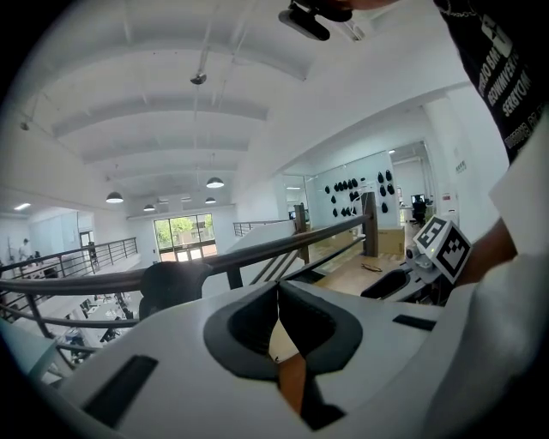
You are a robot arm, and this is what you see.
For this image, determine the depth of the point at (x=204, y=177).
5.007 m, roughly.
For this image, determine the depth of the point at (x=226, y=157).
4.298 m, roughly.
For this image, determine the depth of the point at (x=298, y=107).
1.942 m, roughly.
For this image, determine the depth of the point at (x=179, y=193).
4.853 m, roughly.
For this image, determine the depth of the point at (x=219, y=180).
3.450 m, roughly.
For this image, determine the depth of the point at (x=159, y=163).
3.300 m, roughly.
